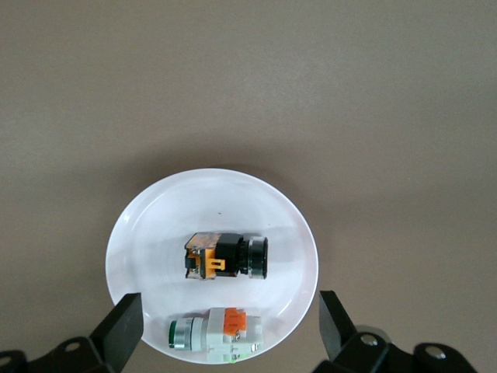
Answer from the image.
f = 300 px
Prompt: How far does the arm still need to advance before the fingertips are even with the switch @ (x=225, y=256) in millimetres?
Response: 75 millimetres

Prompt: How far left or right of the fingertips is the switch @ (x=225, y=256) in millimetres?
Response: left: 8 millimetres

